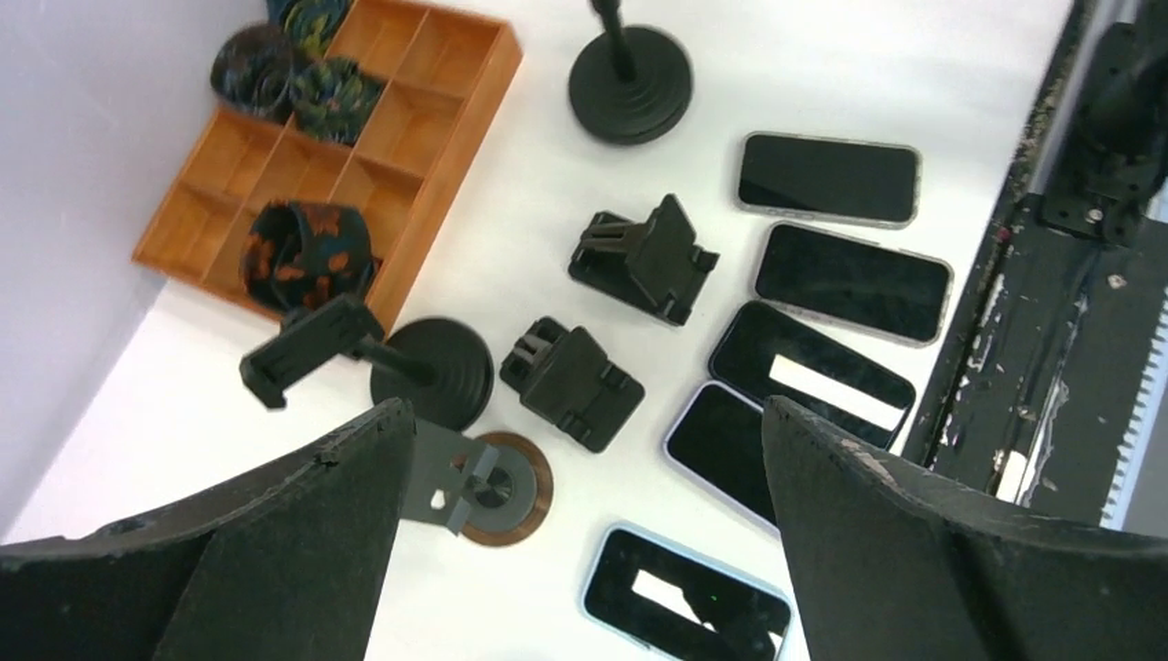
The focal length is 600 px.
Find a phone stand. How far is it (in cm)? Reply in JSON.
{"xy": [638, 260], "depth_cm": 43.0}
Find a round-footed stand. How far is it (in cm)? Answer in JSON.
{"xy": [630, 110], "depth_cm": 53.1}
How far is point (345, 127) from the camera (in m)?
0.555
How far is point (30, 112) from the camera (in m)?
0.471
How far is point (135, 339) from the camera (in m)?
0.599
